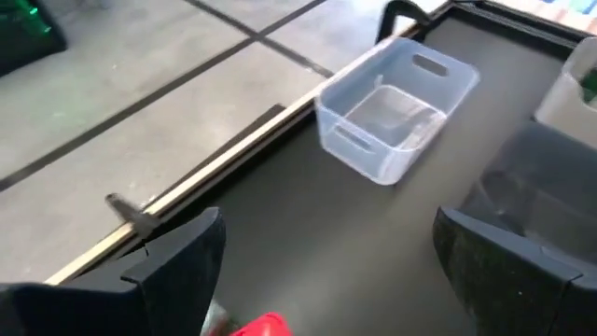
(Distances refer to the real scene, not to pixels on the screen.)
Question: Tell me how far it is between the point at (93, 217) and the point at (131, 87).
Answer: About 87.5 cm.

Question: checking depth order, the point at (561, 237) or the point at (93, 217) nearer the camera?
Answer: The point at (561, 237).

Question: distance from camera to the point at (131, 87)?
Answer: About 178.9 cm.

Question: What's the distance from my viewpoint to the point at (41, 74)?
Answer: About 187.1 cm.

